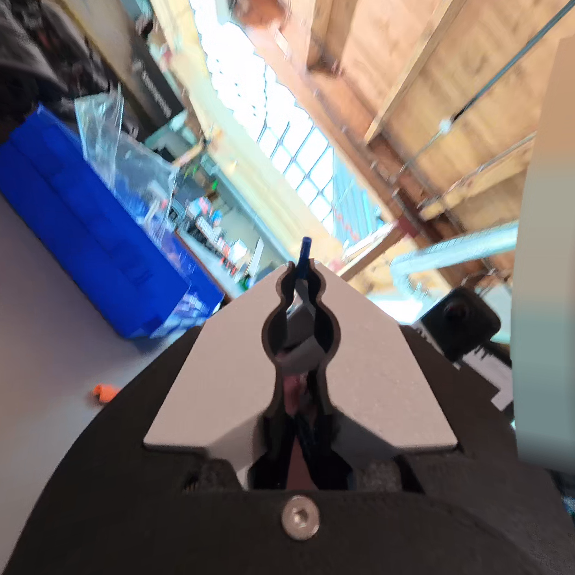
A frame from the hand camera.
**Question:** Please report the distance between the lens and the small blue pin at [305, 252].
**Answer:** 5.6 inches

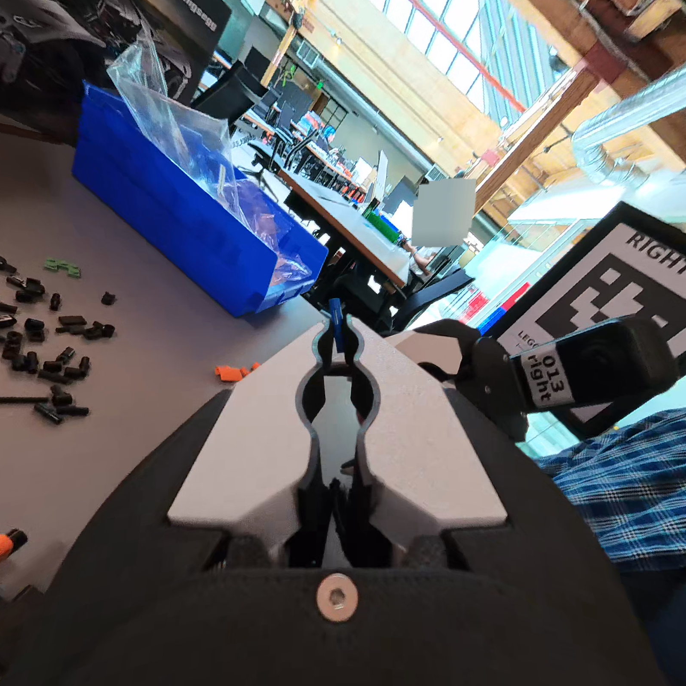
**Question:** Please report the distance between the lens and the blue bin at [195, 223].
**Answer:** 15.7 inches

